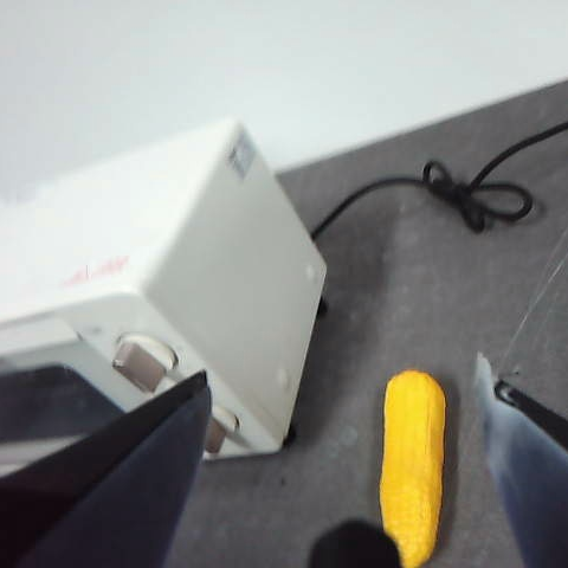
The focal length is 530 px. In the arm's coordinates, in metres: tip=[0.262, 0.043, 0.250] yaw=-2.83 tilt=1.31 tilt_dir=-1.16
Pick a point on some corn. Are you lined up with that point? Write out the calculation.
Corn: pixel (415, 462)
Spot straight below the gripper: below the image
Offset right in the image ≈ -0.025 m
Offset up in the image ≈ 0.109 m
Image right, in the arm's axes = (cos(yaw), sin(yaw)) = (cos(-2.83), sin(-2.83)) = (-0.952, -0.307)
Image up, in the arm's axes = (-sin(yaw), cos(yaw)) = (0.307, -0.952)
Move = offset right · image right + offset up · image up = -0.025 · (-0.952, -0.307) + 0.109 · (0.307, -0.952) = (0.057, -0.096) m
New position = tip + move = (0.262, 0.043) + (0.057, -0.096) = (0.319, -0.053) m
Length of the move = √(0.057² + (-0.096)²) = 0.112 m
Lined up (within 0.02 m)? 0.112 ≥ 0.02, so no
